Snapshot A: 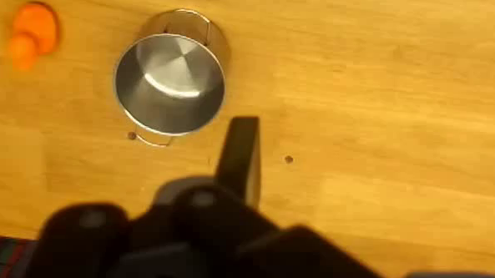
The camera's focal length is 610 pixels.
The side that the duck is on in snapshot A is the left.
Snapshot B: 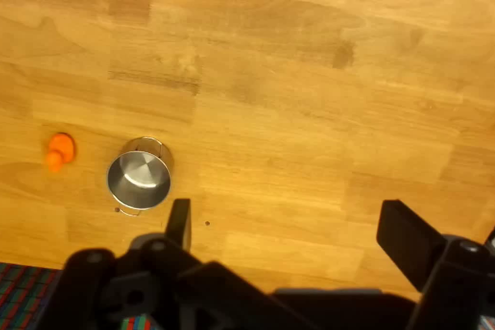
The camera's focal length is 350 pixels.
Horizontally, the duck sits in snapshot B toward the left.
